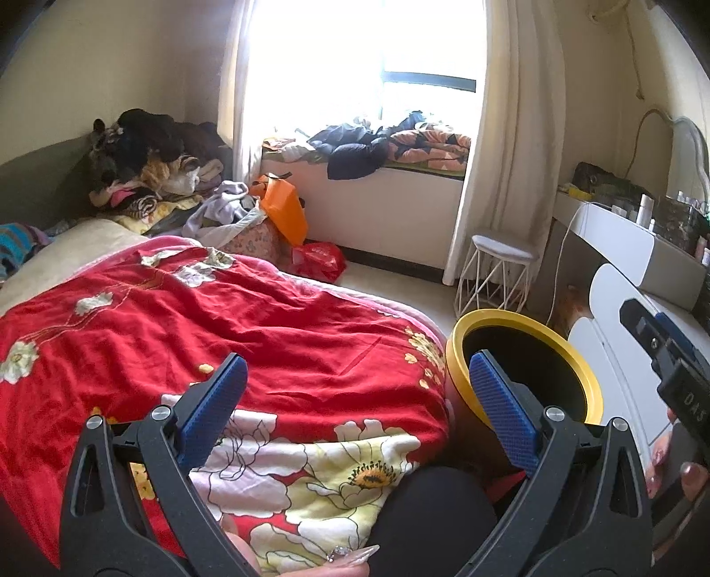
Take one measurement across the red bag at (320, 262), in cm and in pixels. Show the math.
Real size: about 34.3 cm
Endpoints: (292, 261), (346, 263)
Size in pixels = sqrt((346 - 292)^2 + (263 - 261)^2) = 54 px
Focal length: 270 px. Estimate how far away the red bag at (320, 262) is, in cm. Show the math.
Depth = focal length * real size / size in pixels = 270 * 34.3 / 54 = 171.5 cm
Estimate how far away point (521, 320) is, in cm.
41.4
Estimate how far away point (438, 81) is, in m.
1.700
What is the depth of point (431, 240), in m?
1.583
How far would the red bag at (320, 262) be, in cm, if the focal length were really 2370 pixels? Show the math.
Depth = focal length * real size / size in pixels = 2370 * 34.3 / 54 = 1505.4 cm
